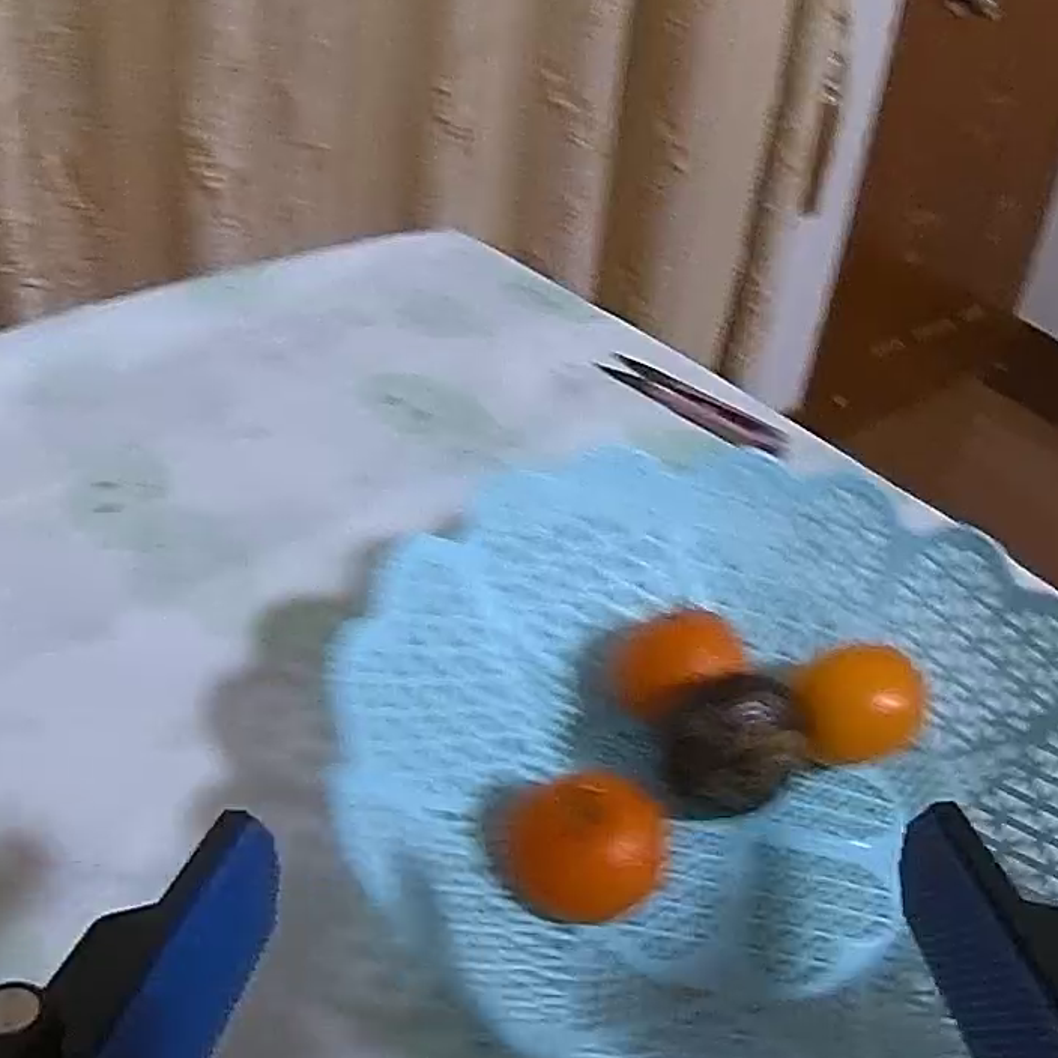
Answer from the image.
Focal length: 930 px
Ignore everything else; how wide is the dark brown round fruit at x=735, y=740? 3.7 cm
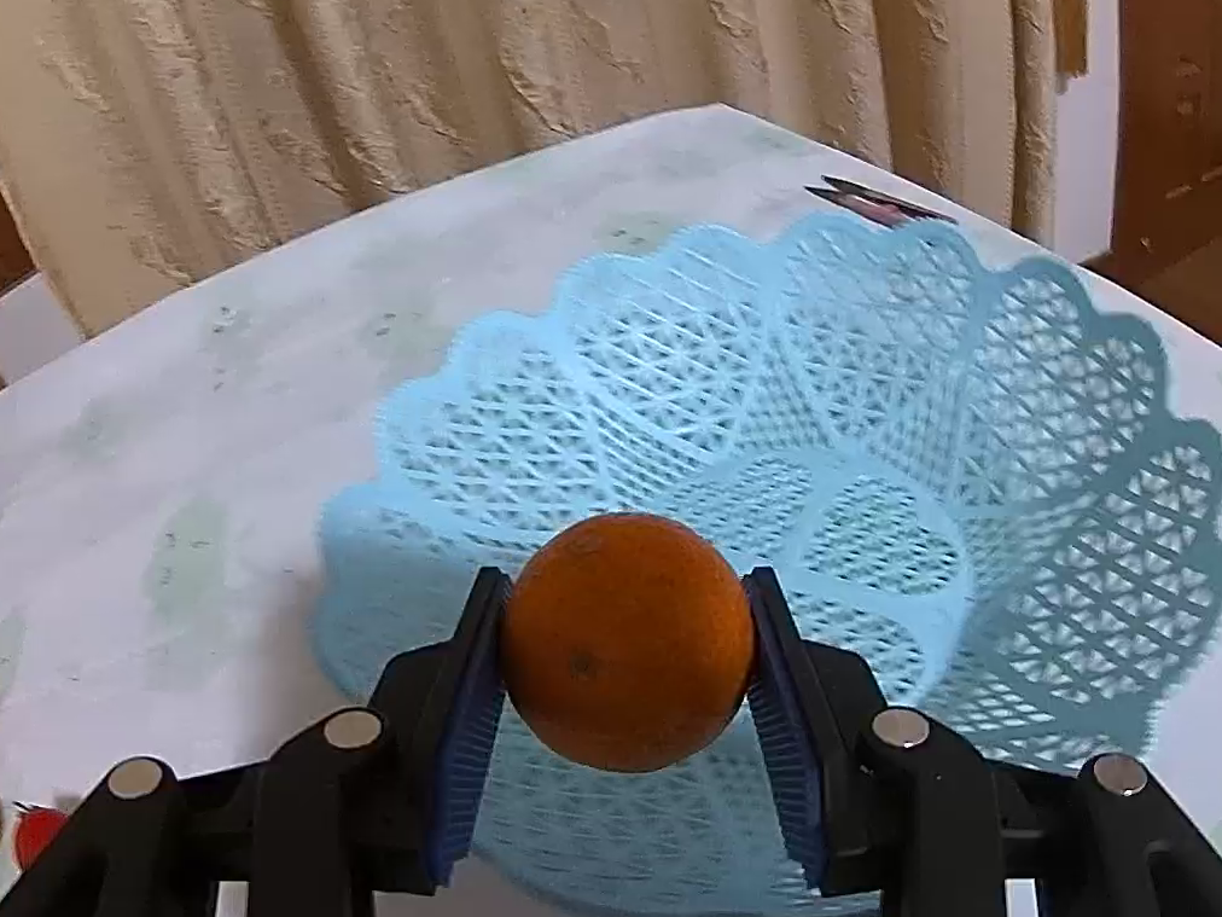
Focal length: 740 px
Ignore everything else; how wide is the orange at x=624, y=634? 3.6 cm
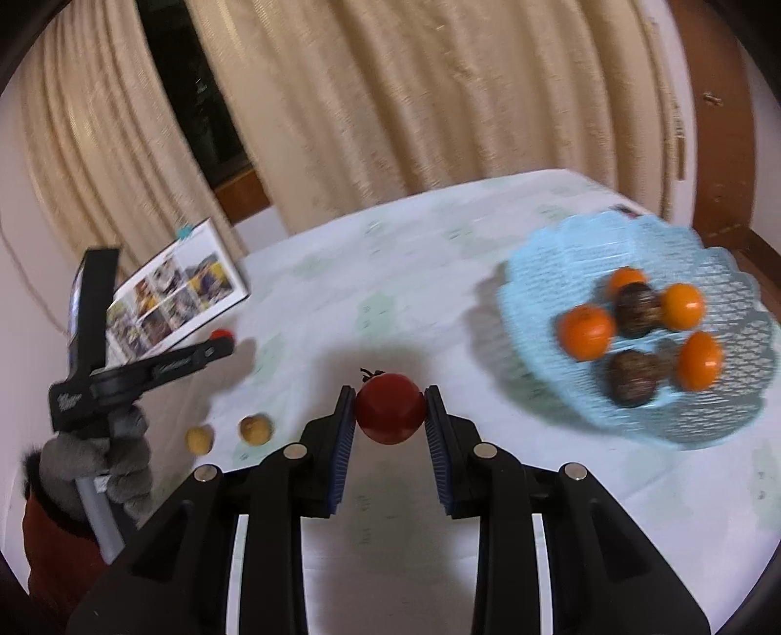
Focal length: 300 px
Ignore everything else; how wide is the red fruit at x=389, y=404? 2.6 cm
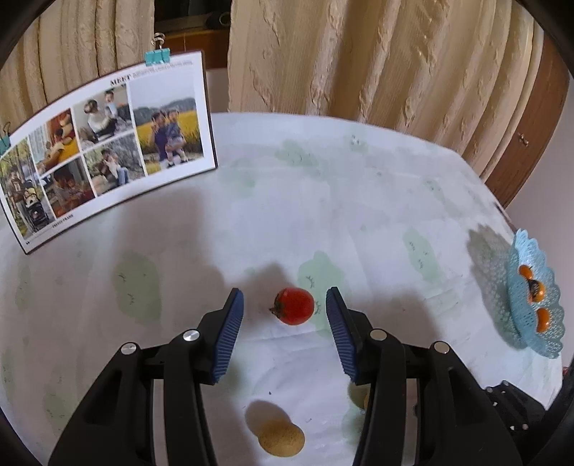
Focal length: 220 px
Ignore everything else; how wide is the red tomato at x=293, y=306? 2.8 cm
